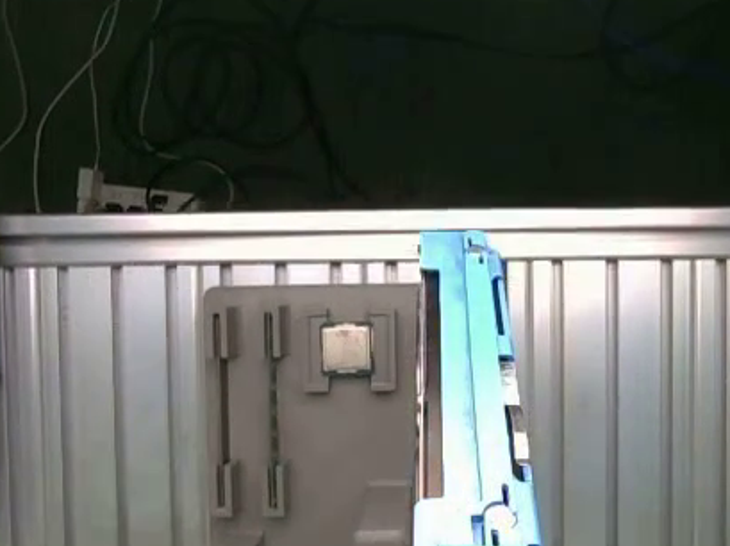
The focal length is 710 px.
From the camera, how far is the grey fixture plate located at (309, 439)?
50.7 cm

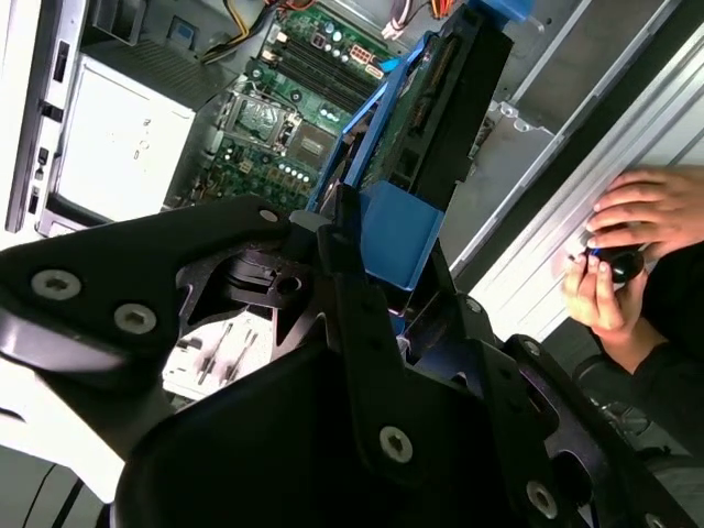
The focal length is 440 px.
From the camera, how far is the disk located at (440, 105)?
14.4 cm

